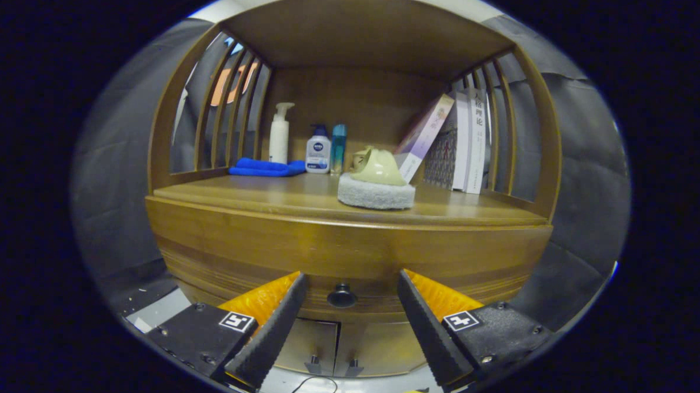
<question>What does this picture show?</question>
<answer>Your gripper is in front of a brown wooden cabinet whose open shelf holds bottles, a blue cloth, some books and a pale object on a grey pad, with a drawer below.</answer>
<question>Which is at a greater distance from the camera, the blue cap at (319, 131) or the point at (385, 169)?</question>
<answer>The blue cap is the more distant one.</answer>
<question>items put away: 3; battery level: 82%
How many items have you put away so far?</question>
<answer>I have put away 3 items so far.</answer>
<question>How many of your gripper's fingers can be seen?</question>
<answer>Two fingers</answer>
<question>Distance from the spot at (392, 244) to the drawer at (345, 268)? A rough figure will do.</question>
<answer>It's about 5 centimeters.</answer>
<question>What distance separates the drawer at (345, 268) from the camera? A rough figure will do.</question>
<answer>15 centimeters from the camera.</answer>
<question>I'm trying to tell which is farther from the camera, the spot at (457, 140) or the point at (251, 194).</question>
<answer>I'd go with the spot at (457, 140).</answer>
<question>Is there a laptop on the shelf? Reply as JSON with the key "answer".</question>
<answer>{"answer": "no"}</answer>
